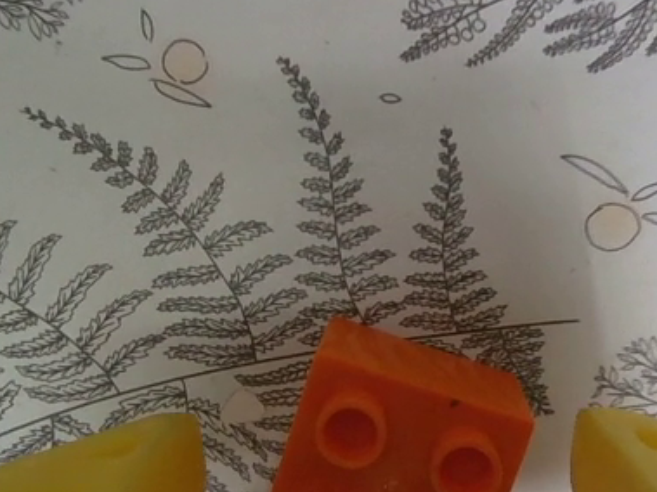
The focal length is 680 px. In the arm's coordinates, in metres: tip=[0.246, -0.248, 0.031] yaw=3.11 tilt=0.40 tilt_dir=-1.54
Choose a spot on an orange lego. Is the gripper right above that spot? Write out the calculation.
Orange lego: at (387, 472)
Going straight down, the gripper lands at: (388, 440)
Error right in the image ≈ 0.000 m
Error up in the image ≈ -0.004 m
Image right, in the arm's axes = (cos(yaw), sin(yaw)) = (cos(3.11), sin(3.11)) = (-1.000, 0.032)
Image up, in the arm's axes = (-sin(yaw), cos(yaw)) = (-0.032, -1.000)
Move = error right * image right + error up * image up = 0.000 * (-1.000, 0.032) + (-0.004) * (-0.032, -1.000) = (0.000, 0.004) m
New position = tip + move = (0.246, -0.248) + (0.000, 0.004) = (0.246, -0.244) m
Length of the move = sqrt(0.000^2 + 0.004^2) = 0.004 m
Lined up (within 0.02 m)? 0.004 < 0.02, so yes
